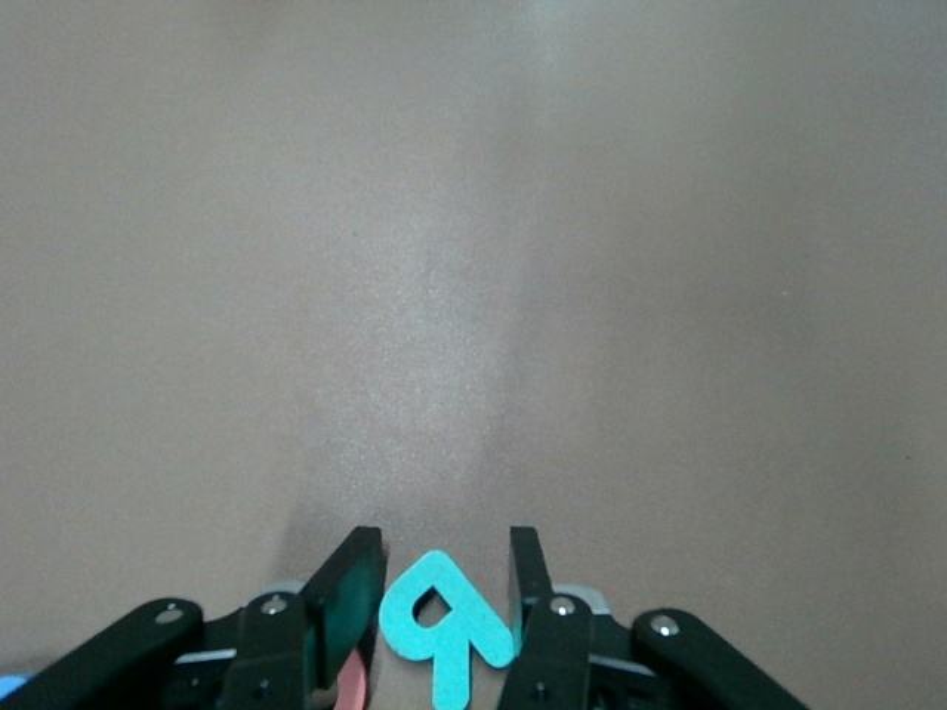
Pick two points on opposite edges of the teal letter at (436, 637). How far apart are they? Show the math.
Real span ≈ 2.3 cm
Edges: (410, 660), (482, 600)
Apparent span = √((482 − 410)² + (660 − 600)²) = 94 px
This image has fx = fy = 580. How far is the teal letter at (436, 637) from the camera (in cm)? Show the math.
Distance from the camera = focal length × real span / apparent span = 580 × 2.3 / 94 = 14.2 cm
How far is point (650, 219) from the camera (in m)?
0.21
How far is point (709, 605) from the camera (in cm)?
15.5
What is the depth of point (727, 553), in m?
0.16
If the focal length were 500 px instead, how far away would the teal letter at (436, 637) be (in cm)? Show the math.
Distance from the camera = focal length × real span / apparent span = 500 × 2.3 / 94 = 12.2 cm
